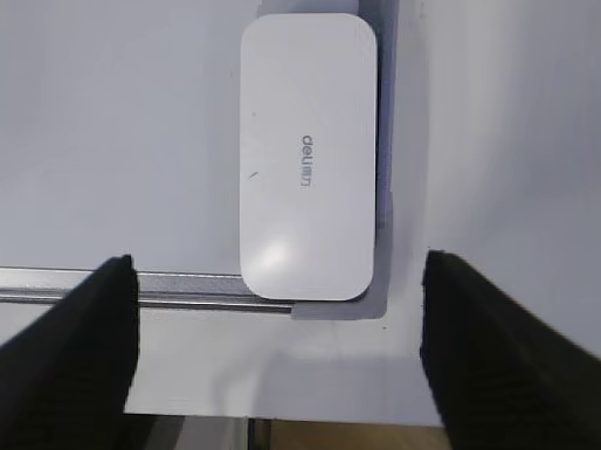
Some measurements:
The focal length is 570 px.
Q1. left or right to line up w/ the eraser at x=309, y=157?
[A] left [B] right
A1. B

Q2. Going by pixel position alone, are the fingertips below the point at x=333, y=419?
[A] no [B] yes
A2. A

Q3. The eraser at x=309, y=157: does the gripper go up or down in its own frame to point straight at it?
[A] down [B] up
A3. A

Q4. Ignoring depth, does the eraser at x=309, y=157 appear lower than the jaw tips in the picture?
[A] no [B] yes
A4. A

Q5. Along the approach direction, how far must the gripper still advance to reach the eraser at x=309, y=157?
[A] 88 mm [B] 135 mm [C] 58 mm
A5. B

